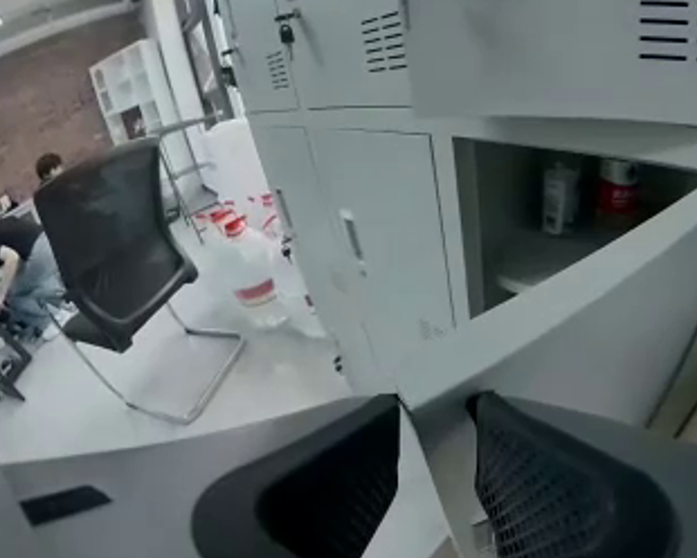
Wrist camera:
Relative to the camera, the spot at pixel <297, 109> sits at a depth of 54.4cm.
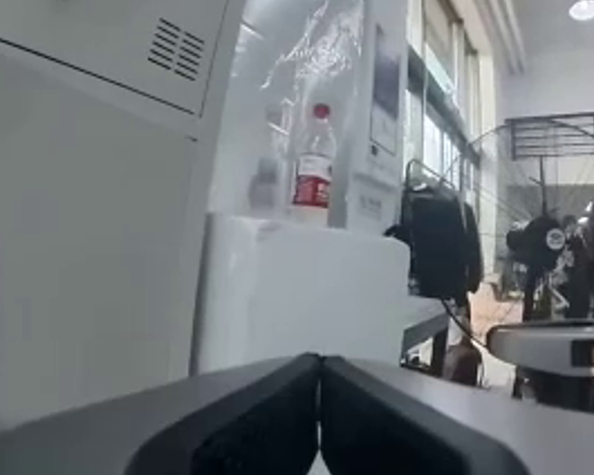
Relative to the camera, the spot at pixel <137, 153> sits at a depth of 34.8cm.
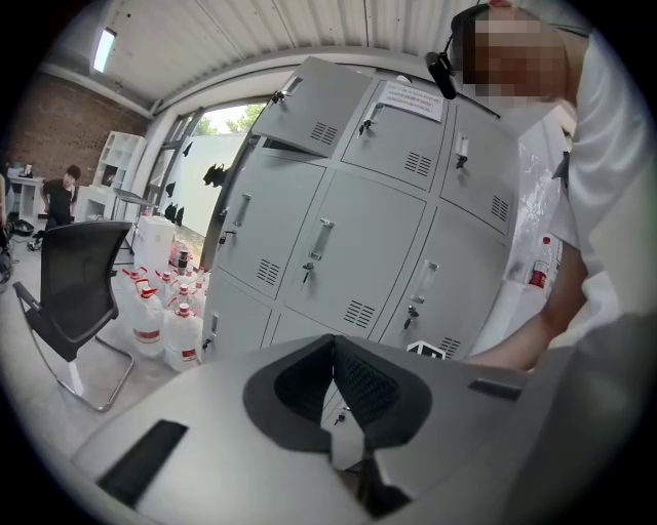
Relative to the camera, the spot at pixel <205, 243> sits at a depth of 140.0cm.
